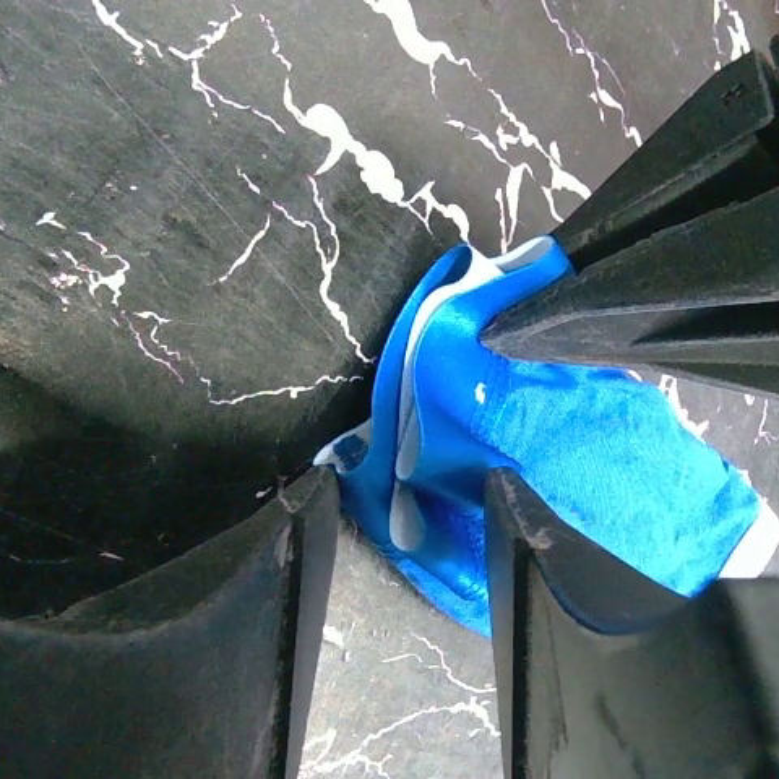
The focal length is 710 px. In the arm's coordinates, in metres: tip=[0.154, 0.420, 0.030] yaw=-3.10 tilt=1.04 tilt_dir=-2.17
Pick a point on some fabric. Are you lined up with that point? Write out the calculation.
Fabric: at (477, 413)
Spot straight below the gripper: (394, 477)
Gap right in the picture ~ 0.027 m
Gap up in the picture ~ 0.011 m
Picture right, in the arm's axes = (cos(yaw), sin(yaw)) = (cos(-3.10), sin(-3.10)) = (-0.999, -0.042)
Picture up, in the arm's axes = (-sin(yaw), cos(yaw)) = (0.042, -0.999)
Move = gap right * picture right + gap up * picture up = 0.027 * (-0.999, -0.042) + 0.011 * (0.042, -0.999) = (-0.027, -0.012) m
New position = tip + move = (0.154, 0.420) + (-0.027, -0.012) = (0.127, 0.408) m
Length of the move = sqrt((-0.027)**2 + (-0.012)**2) = 0.030 m
Lined up (within 0.02 m)? 0.030 >= 0.02, so no
